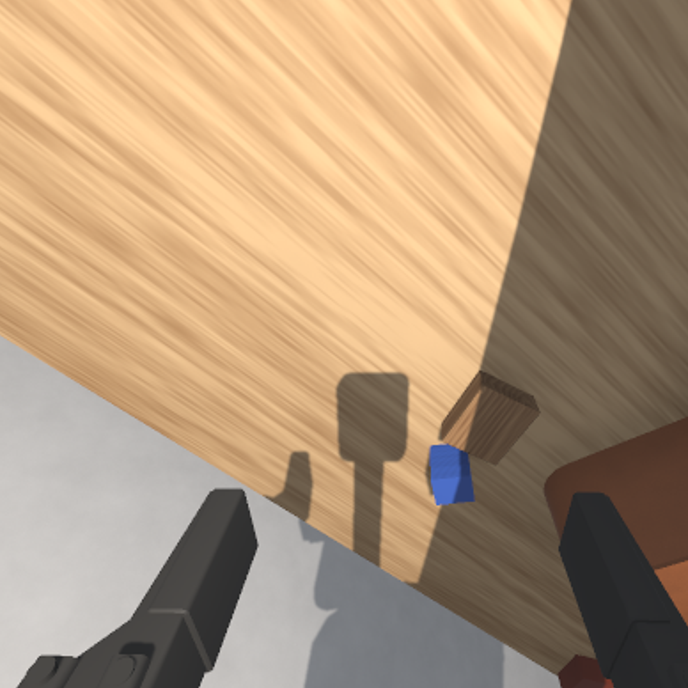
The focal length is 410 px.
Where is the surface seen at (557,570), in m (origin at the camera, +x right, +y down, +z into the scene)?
(0.166, 0.174, 0.291)

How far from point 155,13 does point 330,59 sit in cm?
7.3

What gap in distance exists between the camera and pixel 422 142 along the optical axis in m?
0.18

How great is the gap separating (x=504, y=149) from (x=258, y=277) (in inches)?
5.42

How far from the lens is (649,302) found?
0.627 ft

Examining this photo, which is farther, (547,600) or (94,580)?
(94,580)

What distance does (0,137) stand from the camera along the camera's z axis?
0.22m

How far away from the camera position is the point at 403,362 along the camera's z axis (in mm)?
234

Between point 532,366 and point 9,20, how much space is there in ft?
0.94

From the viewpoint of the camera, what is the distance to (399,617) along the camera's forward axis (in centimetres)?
69.3

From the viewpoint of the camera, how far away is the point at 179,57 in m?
0.19

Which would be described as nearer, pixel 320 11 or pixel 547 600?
pixel 320 11

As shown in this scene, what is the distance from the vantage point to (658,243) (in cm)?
17.8

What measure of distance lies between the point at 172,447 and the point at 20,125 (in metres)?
0.54

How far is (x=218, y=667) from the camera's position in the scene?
0.50 m

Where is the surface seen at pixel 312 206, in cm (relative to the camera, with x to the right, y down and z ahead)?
(-1.3, -6.7, 20.4)
